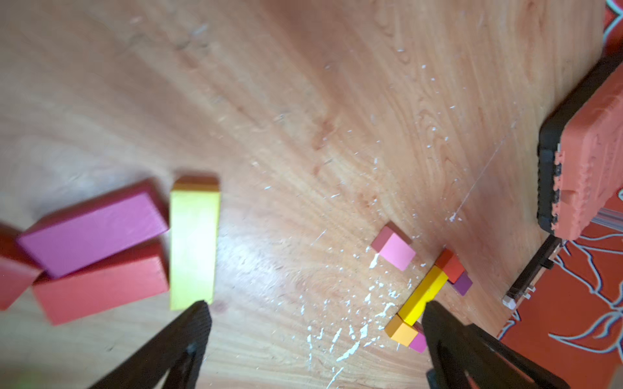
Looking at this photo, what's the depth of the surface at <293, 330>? It's 24.2 centimeters away.
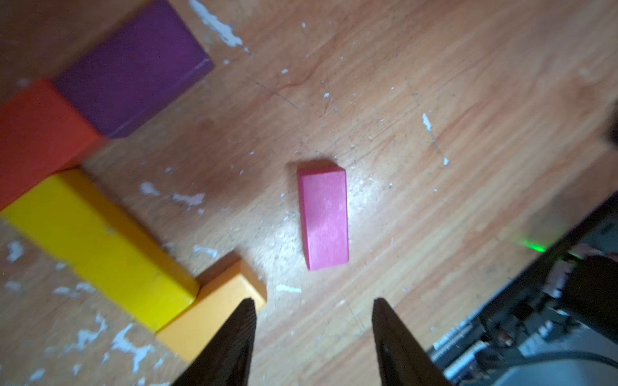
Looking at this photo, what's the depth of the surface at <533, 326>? It's 21.6 centimeters away.
